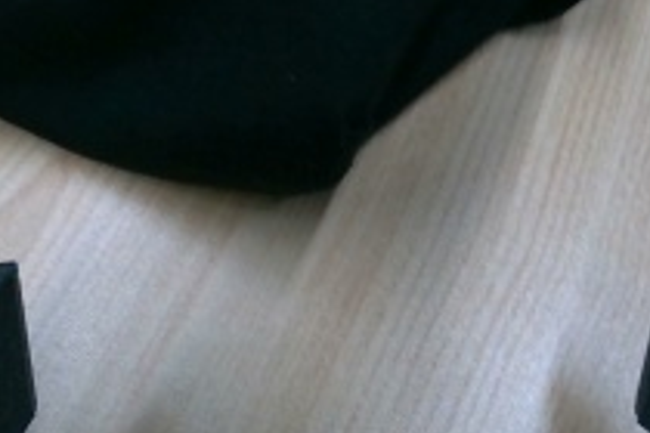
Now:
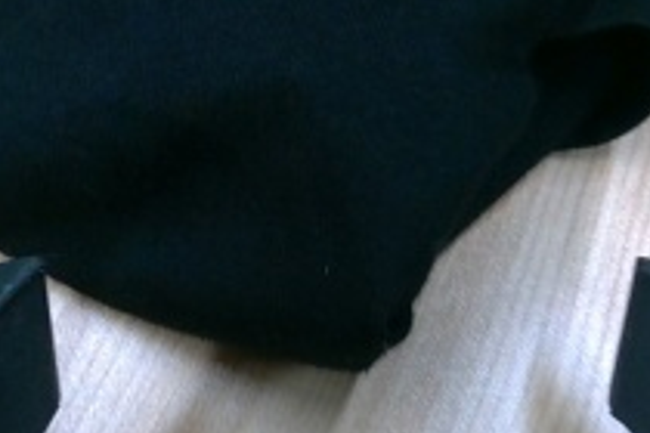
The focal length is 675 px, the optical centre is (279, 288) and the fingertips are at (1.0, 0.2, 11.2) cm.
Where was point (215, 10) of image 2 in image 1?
out of view
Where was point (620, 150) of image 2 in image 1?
[569, 27]
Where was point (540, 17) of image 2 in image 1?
out of view
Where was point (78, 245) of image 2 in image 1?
[61, 92]
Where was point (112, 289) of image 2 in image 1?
[93, 141]
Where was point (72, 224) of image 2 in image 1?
[55, 77]
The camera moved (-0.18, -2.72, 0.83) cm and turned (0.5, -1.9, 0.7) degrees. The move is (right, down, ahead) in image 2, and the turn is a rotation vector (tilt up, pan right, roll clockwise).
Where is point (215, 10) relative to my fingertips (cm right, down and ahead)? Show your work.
Same point in image 1: out of view, so can't triangulate
Depth ≈ 11.8 cm
Right of the camera = (x - centre x) * depth / focal length = (215 - 279) * 11.8 / 675 = -1.1 cm
Down from the camera = (y - centre y) * depth / focal length = (10 - 288) * 11.8 / 675 = -4.9 cm
Offset = (right, down, depth) - fingertips = (-1.1, -4.9, 11.8) - (1.0, 0.2, 11.2) = (-2.1, -5.1, 0.6) cm
Would closing now pinch that exact spot? no
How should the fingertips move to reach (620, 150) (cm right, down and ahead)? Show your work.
Same point in image 1: (569, 27)
Lens distortion: small
Without the rotation = (569, 27) rotated by (-0.5, 1.9, -0.7) degrees = (592, 26)
Disparity in y = 26 - 150 = -124 px
Pixels from centre = 26 - 288 = -262 px
Depth = (focal length * move down - pixels from centre * move ahead) / disparity = (675 * (-2.72) - (-262) * 0.83) / (-124) = (-1836 - (-217.46)) / (-124) = -1618.54 / (-124) = 13.1 cm
Right of the camera = (x - centre x) * depth / focal length = (620 - 279) * 13.1 / 675 = 6.6 cm
Down from the camera = (y - centre y) * depth / focal length = (150 - 288) * 13.1 / 675 = -2.7 cm
Offset = (right, down, depth) - fingertips = (6.6, -2.7, 13.1) - (1.0, 0.2, 11.2) = (5.6, -2.9, 1.9) cm
Would closing now pinch that exact spot? no
